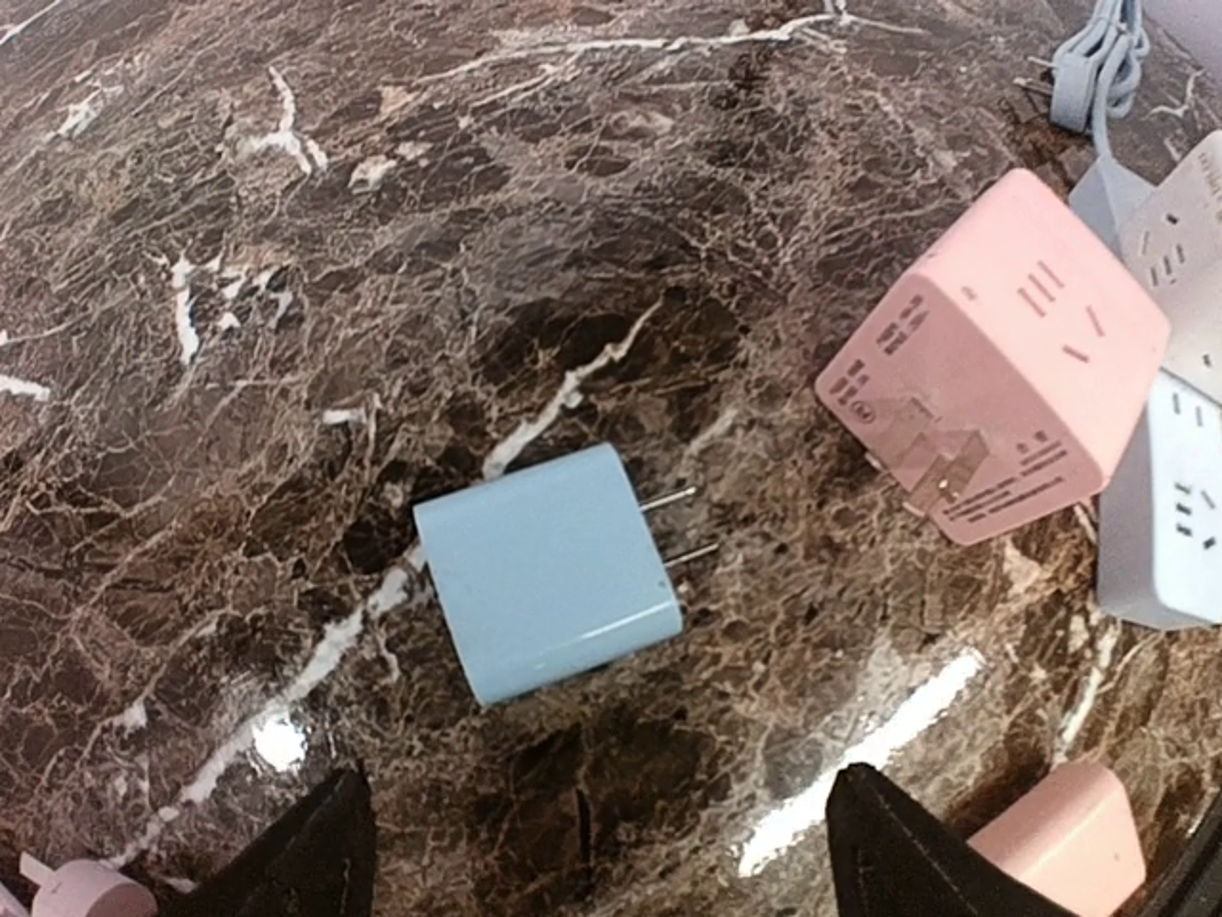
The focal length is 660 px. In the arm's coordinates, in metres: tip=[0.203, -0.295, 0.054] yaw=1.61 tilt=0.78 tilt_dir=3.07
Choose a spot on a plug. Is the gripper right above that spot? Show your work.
Plug: at (995, 381)
Spot straight below the gripper: (589, 776)
Gap right in the picture ~ 0.075 m
Gap up in the picture ~ 0.071 m
Picture right, in the arm's axes = (cos(yaw), sin(yaw)) = (cos(1.61), sin(1.61)) = (-0.039, 0.999)
Picture up, in the arm's axes = (-sin(yaw), cos(yaw)) = (-0.999, -0.039)
Move = gap right * picture right + gap up * picture up = 0.075 * (-0.039, 0.999) + 0.071 * (-0.999, -0.039) = (-0.074, 0.072) m
Target = tip + move = (0.203, -0.295) + (-0.074, 0.072) = (0.129, -0.223) m
Distance to move = sqrt((-0.074)**2 + 0.072**2) = 0.103 m
Lined up (within 0.02 m)? 0.103 >= 0.02, so no
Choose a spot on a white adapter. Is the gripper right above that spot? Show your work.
White adapter: at (1159, 507)
Spot straight below the gripper: (589, 776)
Gap right in the picture ~ 0.155 m
Gap up in the picture ~ 0.052 m
Picture right, in the arm's axes = (cos(yaw), sin(yaw)) = (cos(1.61), sin(1.61)) = (-0.039, 0.999)
Picture up, in the arm's axes = (-sin(yaw), cos(yaw)) = (-0.999, -0.039)
Move = gap right * picture right + gap up * picture up = 0.155 * (-0.039, 0.999) + 0.052 * (-0.999, -0.039) = (-0.058, 0.153) m
Target = tip + move = (0.203, -0.295) + (-0.058, 0.153) = (0.145, -0.142) m
Distance to move = sqrt((-0.058)**2 + 0.153**2) = 0.164 m
Lined up (within 0.02 m)? 0.164 >= 0.02, so no
